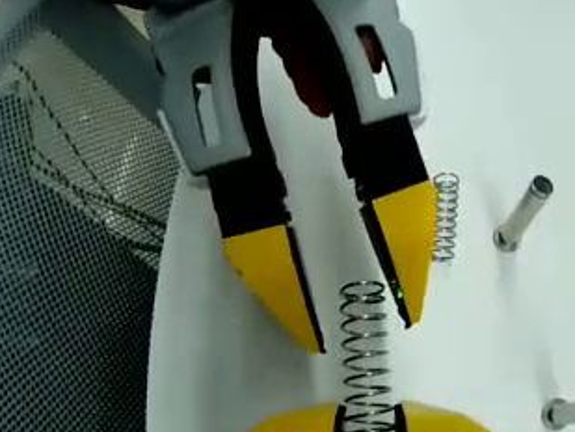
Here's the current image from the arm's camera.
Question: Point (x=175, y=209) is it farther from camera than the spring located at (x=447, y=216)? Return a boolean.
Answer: true

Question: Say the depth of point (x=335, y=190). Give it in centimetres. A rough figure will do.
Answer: Point (x=335, y=190) sits about 23 centimetres away.

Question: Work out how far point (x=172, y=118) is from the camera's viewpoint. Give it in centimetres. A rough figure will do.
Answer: Approximately 12 centimetres.

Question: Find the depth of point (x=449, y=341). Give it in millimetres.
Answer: Roughly 178 millimetres.

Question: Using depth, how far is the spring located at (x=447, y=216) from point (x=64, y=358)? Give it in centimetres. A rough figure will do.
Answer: It comes to 24 centimetres.

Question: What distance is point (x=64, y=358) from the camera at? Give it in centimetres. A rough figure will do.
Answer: Approximately 19 centimetres.

